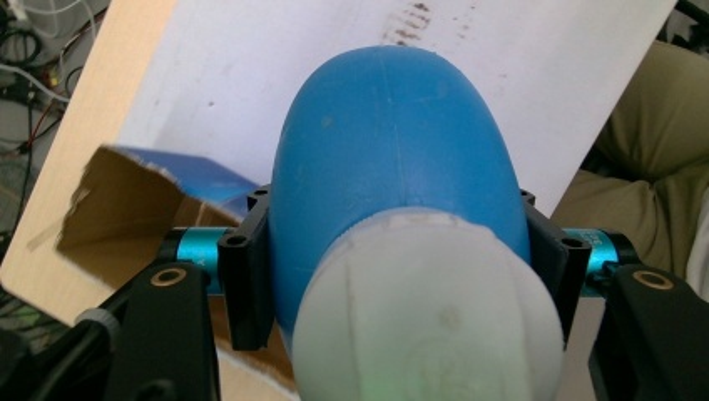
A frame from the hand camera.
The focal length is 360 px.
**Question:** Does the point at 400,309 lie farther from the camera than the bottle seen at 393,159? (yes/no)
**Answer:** no

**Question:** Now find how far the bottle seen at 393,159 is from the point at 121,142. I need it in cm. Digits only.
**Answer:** 47.5

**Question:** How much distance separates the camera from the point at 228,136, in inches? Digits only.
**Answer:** 17.0

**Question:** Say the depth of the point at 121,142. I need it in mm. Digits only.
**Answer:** 447

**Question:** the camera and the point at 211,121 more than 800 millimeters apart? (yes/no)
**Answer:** no

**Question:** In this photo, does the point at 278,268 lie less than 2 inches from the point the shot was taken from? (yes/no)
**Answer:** no

